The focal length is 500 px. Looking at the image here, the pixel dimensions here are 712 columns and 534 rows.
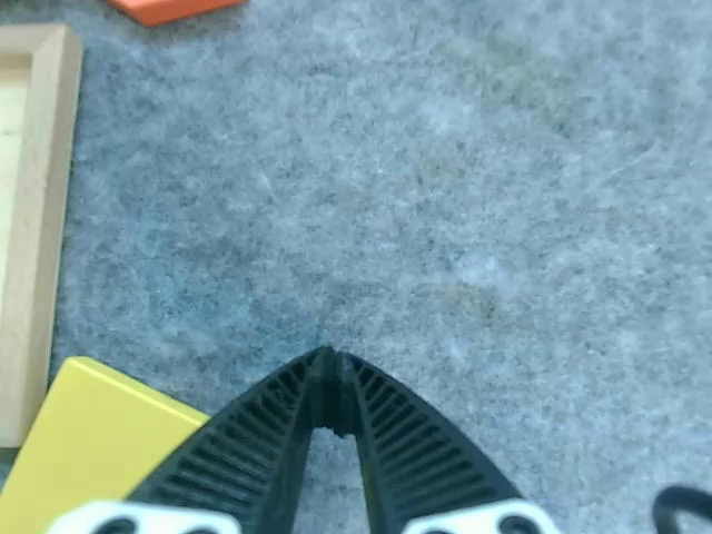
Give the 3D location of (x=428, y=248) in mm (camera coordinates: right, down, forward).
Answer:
(16, -5, 135)

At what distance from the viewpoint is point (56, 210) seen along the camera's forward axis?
5.50 inches

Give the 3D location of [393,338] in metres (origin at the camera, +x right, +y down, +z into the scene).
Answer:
(0.007, 0.019, 0.133)

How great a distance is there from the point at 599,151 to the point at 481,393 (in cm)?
7.1

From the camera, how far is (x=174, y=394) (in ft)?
0.446

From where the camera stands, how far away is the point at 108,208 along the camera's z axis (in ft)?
0.476

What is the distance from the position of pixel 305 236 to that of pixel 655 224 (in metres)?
0.092

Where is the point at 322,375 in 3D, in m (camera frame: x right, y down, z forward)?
(-0.010, 0.024, 0.112)

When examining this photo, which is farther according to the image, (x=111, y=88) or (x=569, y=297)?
(x=111, y=88)

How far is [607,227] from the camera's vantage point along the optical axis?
0.132 metres

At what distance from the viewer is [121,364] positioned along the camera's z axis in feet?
0.454

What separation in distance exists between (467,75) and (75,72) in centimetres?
11.5

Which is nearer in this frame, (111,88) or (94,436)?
(94,436)

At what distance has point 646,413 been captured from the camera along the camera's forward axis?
125mm

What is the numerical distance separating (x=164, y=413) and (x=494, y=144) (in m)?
0.112

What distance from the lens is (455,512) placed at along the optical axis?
7.8 centimetres

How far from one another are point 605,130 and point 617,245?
0.031 m

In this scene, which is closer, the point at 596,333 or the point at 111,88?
the point at 596,333

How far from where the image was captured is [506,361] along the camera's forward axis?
0.130 m

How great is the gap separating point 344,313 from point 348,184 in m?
0.036

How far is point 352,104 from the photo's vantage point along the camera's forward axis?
0.468 ft
